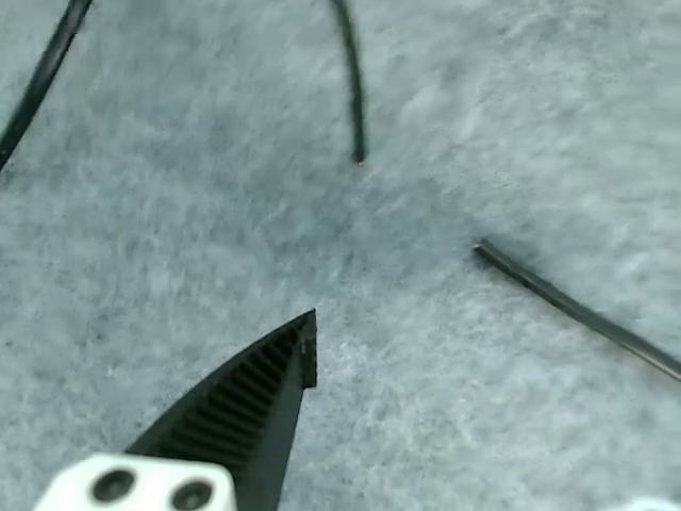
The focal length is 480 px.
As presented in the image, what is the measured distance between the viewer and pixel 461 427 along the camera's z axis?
5.75 inches

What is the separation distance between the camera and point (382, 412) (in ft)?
0.486

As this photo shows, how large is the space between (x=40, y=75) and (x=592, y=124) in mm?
162

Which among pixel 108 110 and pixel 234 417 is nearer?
pixel 234 417

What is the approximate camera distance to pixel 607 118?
5.50 inches

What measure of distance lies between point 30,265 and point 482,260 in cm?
15.0

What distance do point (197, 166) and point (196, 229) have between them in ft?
0.067

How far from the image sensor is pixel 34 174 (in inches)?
6.49

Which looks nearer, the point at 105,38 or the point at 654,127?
the point at 654,127

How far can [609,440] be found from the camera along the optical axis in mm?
141

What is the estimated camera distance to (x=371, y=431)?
0.148m

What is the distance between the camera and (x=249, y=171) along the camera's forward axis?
0.508 feet

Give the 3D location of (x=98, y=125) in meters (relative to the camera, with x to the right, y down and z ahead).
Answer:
(-0.081, -0.044, 0.161)

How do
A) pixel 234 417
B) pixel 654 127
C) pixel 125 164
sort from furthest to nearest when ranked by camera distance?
pixel 125 164
pixel 654 127
pixel 234 417

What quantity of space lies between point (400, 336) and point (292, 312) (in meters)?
0.035

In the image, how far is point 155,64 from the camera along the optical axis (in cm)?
15.8

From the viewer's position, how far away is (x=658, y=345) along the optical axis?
5.47 inches

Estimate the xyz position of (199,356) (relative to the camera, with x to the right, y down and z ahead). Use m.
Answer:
(-0.046, 0.033, 0.158)

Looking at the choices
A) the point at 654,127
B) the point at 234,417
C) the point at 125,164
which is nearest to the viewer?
the point at 234,417

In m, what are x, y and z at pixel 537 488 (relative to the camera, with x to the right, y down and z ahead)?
(0.059, 0.070, 0.144)

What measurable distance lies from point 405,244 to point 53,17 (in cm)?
14.2

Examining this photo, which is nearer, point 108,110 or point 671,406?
point 671,406
